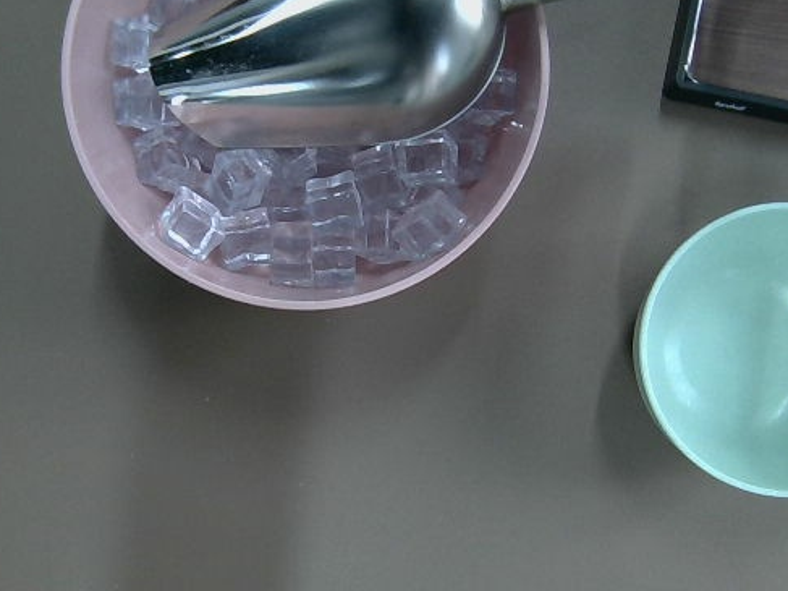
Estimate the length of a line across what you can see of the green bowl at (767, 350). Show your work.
True size: about 13.1 cm
Edges: (757, 206), (757, 493)
Apparent size = 493 - 206 = 287 px
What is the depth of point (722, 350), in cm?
38.9
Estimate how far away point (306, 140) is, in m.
0.324
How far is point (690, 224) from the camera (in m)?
0.398
